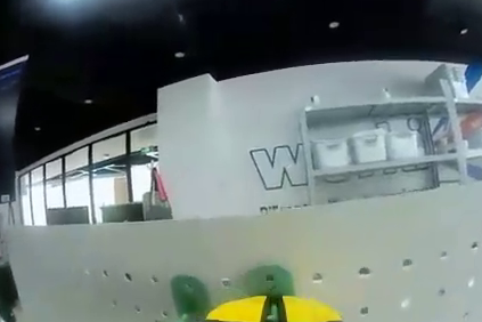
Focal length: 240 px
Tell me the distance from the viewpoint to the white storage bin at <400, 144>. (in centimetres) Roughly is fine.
183cm.

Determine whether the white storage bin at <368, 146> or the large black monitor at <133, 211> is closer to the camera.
The white storage bin.

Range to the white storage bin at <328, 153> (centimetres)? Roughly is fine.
195cm.

